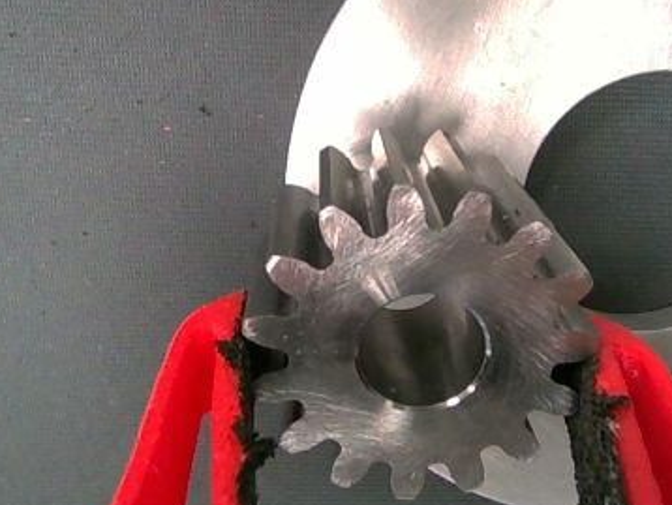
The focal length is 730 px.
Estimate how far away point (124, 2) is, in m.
0.129
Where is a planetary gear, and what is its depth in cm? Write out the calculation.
Location: (425, 340)
Opposite edges: (268, 271), (562, 363)
Span in pixels = √((562 - 268)² + (363 - 271)²) = 308 px
True span ≈ 3.6 cm
Distance from the camera = focal length × true span / span in pixels = 730 × 3.6 / 308 = 8.5 cm
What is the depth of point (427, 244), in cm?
8.2
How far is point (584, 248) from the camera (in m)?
0.140
